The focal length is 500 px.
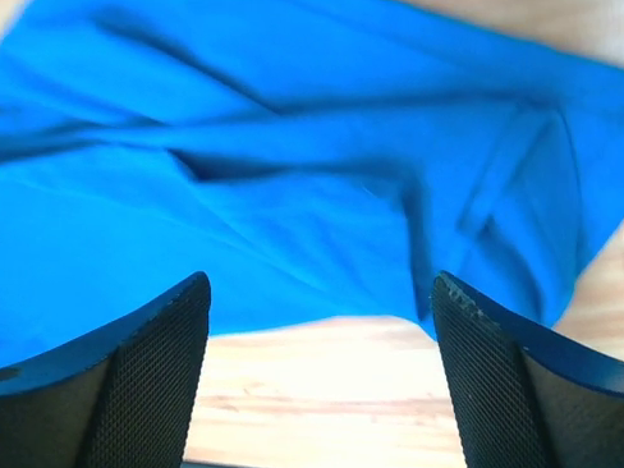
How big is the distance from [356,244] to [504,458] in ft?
0.399

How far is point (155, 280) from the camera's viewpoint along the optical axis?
0.292m

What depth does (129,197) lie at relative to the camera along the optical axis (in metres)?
0.257

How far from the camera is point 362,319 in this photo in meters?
0.252

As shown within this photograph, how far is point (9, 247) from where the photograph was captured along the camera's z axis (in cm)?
32.3

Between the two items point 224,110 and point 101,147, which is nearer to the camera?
point 224,110

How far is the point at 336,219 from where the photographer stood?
0.203m

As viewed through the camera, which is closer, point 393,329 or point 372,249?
point 372,249

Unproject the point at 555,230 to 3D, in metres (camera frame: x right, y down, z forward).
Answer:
(0.090, -0.001, 0.180)

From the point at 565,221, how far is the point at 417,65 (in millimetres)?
79

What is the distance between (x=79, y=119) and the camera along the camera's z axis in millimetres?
245

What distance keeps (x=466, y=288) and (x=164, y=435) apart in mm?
78

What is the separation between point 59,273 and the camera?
1.049 ft

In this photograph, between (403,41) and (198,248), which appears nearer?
(403,41)

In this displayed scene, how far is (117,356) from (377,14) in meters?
0.145

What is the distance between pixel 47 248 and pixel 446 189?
250 mm

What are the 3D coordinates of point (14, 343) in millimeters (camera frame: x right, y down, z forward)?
(-223, 82, 377)

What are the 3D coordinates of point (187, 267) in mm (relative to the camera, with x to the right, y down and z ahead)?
(-69, 19, 276)

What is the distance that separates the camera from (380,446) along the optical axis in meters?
0.295

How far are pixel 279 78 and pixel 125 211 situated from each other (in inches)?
4.94

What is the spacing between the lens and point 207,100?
212 mm

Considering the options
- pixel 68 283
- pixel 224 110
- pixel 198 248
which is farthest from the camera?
pixel 68 283

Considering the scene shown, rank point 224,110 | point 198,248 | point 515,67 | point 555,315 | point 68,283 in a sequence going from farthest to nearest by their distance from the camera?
1. point 68,283
2. point 198,248
3. point 224,110
4. point 555,315
5. point 515,67
